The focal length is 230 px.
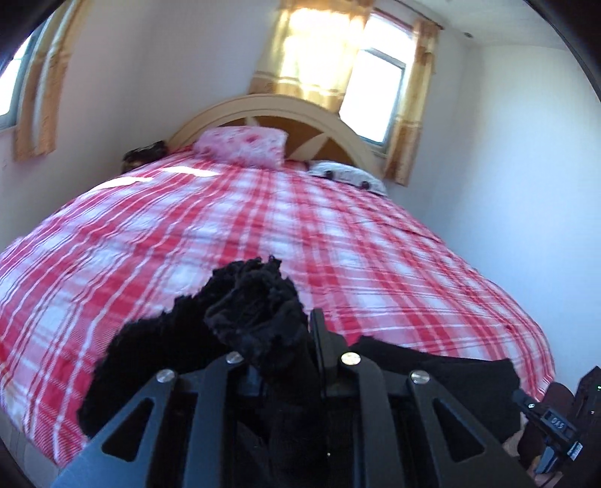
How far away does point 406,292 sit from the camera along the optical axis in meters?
0.445

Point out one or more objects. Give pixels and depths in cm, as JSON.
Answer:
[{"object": "arched headboard", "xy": [271, 109], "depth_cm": 148.1}, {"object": "spotted pillow", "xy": [349, 175], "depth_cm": 147.3}, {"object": "pink pillow", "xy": [242, 145], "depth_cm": 118.5}]

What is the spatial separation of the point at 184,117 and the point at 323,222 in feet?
5.131

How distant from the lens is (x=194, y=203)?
0.576m

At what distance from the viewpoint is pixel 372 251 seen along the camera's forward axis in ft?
2.014

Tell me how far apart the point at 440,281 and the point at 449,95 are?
219.3 cm

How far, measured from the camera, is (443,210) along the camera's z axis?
74.09 inches

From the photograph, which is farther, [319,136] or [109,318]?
[319,136]

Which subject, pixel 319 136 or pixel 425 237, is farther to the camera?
pixel 319 136

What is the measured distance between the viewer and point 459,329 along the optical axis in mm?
333

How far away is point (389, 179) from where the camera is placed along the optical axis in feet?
6.099

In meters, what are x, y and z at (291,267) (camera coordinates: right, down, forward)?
(-0.004, 0.020, 0.442)

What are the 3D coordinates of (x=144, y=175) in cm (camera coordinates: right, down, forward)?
(-58.7, -32.4, 73.2)

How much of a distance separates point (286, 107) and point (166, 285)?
65.60 inches

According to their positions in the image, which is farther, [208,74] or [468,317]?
[208,74]

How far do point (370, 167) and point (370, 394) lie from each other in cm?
200.7

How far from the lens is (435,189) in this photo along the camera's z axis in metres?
1.973

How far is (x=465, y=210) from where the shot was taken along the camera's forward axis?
162.4 centimetres
